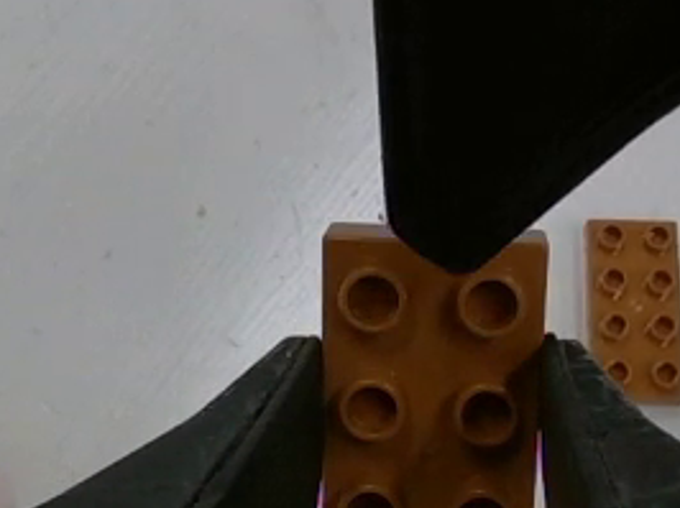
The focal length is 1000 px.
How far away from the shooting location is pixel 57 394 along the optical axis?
1.128 feet

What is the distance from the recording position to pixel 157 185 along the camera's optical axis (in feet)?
1.211

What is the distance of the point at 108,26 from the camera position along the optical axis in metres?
0.395

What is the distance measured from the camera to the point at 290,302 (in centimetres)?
34.8

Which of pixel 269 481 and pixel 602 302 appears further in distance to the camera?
pixel 602 302

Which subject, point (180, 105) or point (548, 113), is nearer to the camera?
point (548, 113)

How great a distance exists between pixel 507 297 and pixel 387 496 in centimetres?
3.3

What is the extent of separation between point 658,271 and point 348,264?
21.7 centimetres

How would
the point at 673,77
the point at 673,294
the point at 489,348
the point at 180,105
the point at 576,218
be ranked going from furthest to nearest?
the point at 180,105
the point at 576,218
the point at 673,294
the point at 489,348
the point at 673,77

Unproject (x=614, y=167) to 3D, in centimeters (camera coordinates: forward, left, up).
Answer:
(35.7, -10.1, 3.2)

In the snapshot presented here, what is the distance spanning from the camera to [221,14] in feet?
1.293

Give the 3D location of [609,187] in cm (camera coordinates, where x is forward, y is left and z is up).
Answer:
(35.4, -9.8, 2.4)

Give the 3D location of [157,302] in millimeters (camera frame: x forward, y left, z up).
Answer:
(352, 61, -16)

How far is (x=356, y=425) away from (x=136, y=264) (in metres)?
0.231

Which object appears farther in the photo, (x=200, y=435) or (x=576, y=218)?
(x=576, y=218)

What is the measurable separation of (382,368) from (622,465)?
52mm

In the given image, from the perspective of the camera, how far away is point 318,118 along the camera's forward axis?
37.3cm

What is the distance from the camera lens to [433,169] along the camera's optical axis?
0.109 meters

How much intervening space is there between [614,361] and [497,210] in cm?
22.4

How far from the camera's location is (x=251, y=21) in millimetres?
391

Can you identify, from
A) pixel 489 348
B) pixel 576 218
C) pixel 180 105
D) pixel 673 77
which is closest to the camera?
pixel 673 77

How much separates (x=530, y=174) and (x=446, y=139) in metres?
0.010

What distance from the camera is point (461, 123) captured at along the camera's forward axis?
106 millimetres
